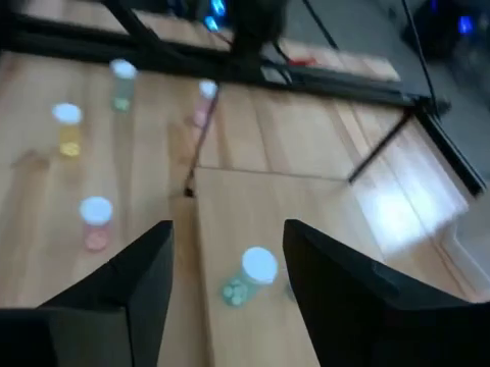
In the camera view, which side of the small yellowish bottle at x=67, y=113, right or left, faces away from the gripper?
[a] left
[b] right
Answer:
a
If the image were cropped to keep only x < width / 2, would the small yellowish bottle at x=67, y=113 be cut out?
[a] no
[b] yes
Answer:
a
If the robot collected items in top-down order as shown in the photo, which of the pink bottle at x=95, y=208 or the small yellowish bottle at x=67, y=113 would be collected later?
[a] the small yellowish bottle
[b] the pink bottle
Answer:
b
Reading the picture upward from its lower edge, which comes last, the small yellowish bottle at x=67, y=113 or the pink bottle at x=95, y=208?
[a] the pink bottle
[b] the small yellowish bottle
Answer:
b
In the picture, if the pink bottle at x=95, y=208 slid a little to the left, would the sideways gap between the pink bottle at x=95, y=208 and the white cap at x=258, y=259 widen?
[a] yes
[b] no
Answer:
a
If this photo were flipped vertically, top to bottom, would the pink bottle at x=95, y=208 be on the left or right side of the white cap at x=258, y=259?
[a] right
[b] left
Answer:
b
